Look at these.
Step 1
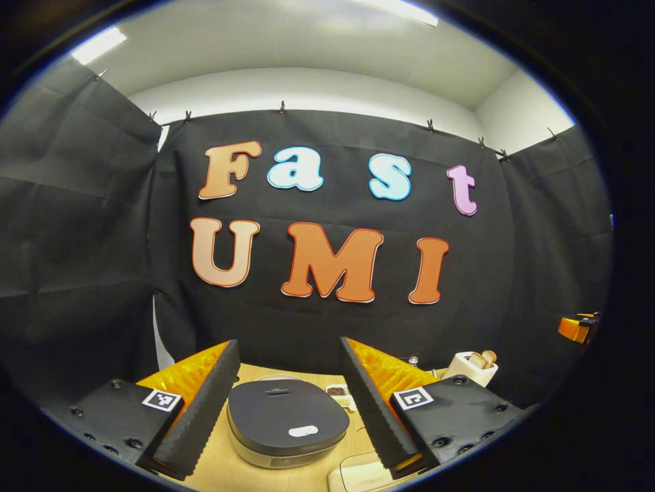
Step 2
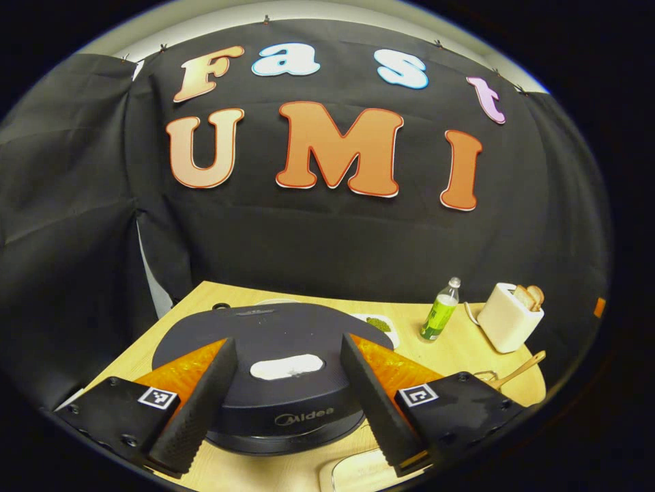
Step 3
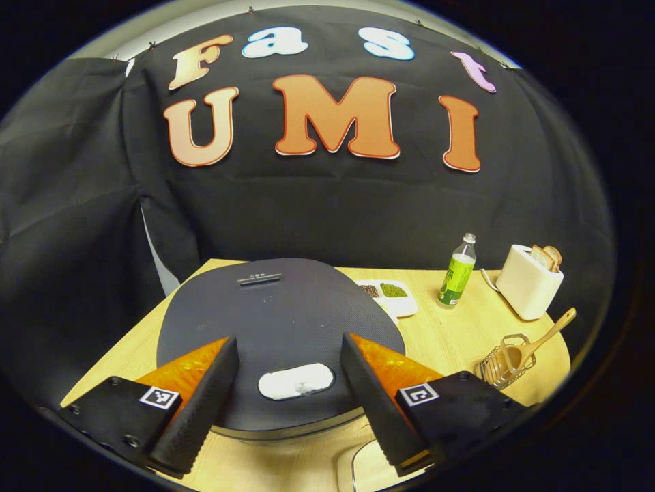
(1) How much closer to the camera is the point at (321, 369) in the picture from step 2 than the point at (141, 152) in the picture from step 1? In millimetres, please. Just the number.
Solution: 570
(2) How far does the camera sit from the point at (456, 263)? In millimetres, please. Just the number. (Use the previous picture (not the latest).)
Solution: 707
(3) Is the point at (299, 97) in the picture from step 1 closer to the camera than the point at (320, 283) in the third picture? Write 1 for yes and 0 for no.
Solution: 0
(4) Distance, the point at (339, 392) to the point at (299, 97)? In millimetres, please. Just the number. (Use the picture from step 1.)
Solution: 1541
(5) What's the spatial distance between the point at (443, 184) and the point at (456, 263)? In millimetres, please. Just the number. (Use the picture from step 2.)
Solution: 321
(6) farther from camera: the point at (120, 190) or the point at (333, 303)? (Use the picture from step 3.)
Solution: point at (120, 190)
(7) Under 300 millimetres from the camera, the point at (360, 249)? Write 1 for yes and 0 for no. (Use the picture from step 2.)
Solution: 0
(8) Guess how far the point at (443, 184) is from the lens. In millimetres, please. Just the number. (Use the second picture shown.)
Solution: 612
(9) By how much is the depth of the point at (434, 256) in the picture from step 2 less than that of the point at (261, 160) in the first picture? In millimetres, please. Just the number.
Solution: 157
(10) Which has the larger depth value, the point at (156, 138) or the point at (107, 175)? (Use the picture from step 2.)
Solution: point at (156, 138)
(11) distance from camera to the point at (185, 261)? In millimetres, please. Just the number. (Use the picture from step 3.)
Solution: 908
